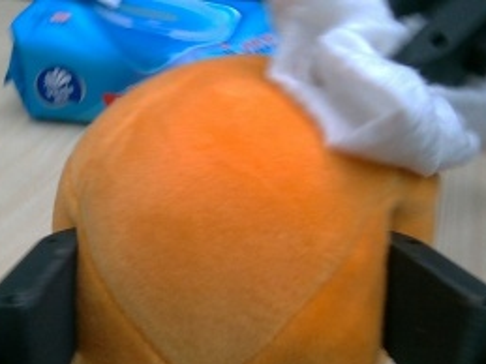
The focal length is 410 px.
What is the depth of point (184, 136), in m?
0.078
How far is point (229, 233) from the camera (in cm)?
7.3
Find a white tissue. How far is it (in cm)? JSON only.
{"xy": [411, 124], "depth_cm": 8.0}
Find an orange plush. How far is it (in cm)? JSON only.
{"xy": [231, 220], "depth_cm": 7.3}
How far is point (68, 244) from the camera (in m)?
0.084
